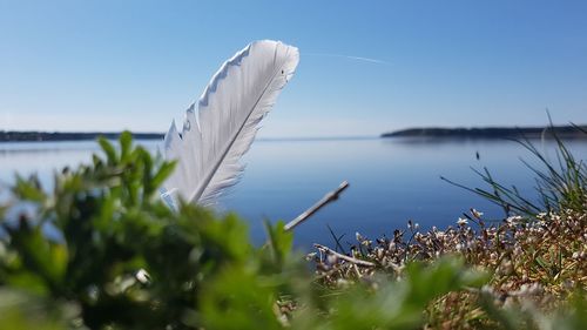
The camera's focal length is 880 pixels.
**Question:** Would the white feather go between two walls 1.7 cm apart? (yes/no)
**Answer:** no

